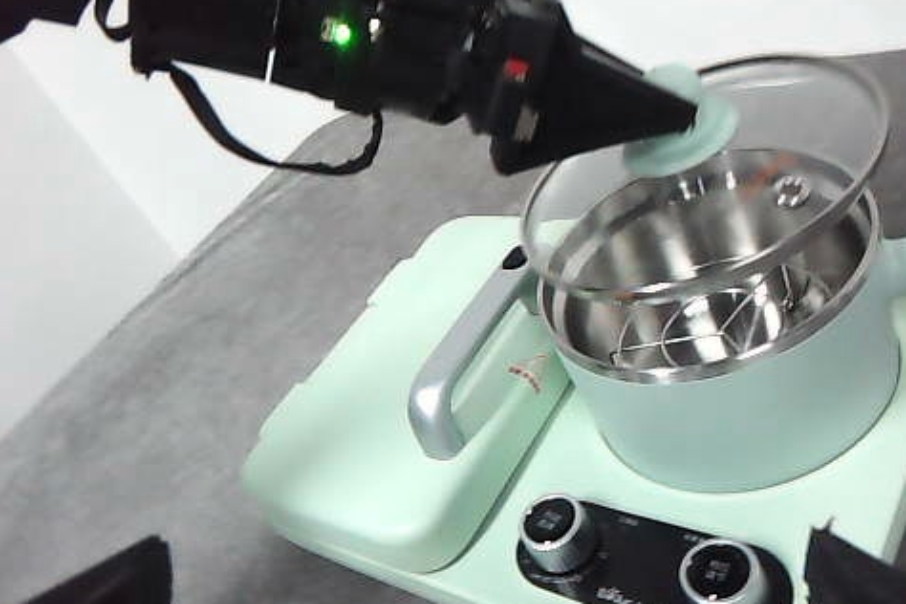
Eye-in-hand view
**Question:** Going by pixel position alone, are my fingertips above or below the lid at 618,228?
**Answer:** Below

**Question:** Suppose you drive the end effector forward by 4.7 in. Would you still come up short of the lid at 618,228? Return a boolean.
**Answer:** True

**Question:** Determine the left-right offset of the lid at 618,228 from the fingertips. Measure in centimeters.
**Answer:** right by 6.1

